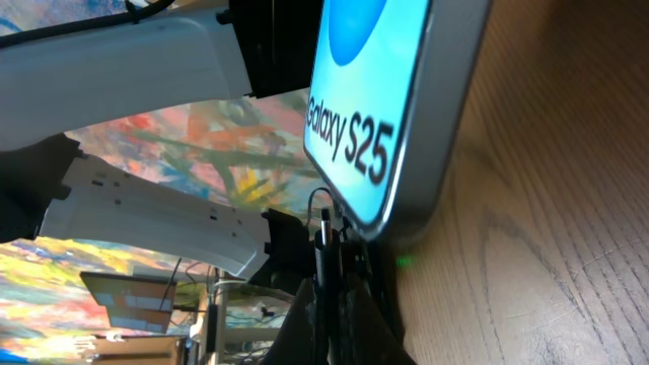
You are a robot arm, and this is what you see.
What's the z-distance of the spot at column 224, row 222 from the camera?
The spot at column 224, row 222 has a depth from the camera of 34.2 cm.

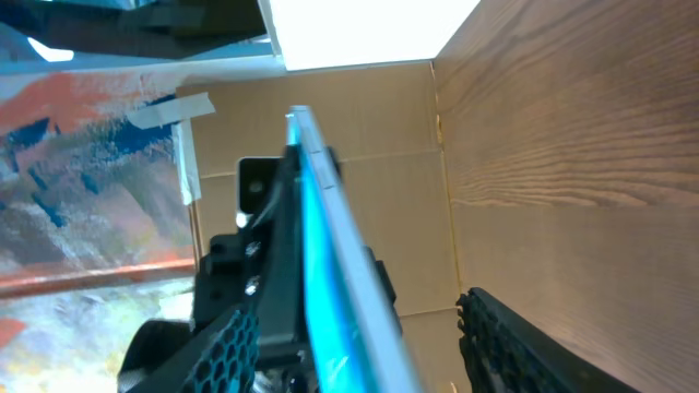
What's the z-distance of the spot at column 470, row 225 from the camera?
The spot at column 470, row 225 has a depth from the camera of 73.9 cm.

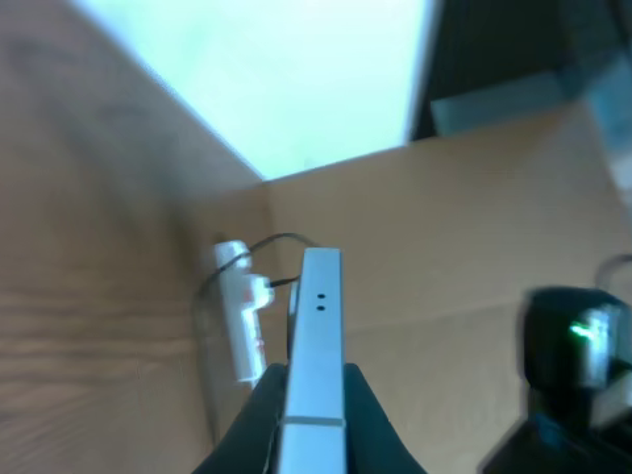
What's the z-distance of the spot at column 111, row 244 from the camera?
The spot at column 111, row 244 has a depth from the camera of 38.1 cm.

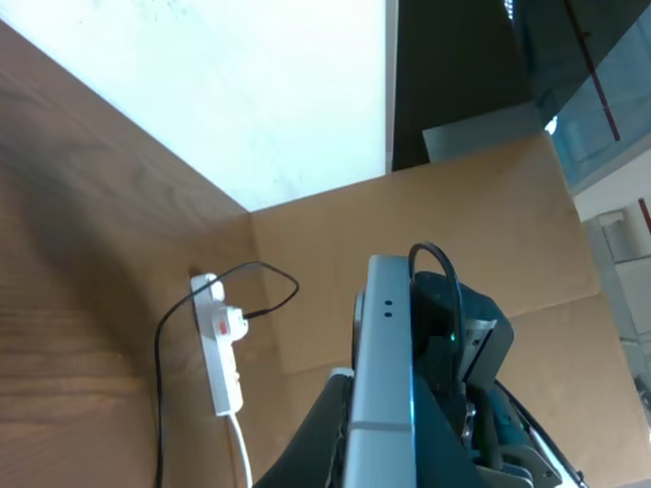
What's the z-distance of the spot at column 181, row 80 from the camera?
The spot at column 181, row 80 has a depth from the camera of 56.1 cm.

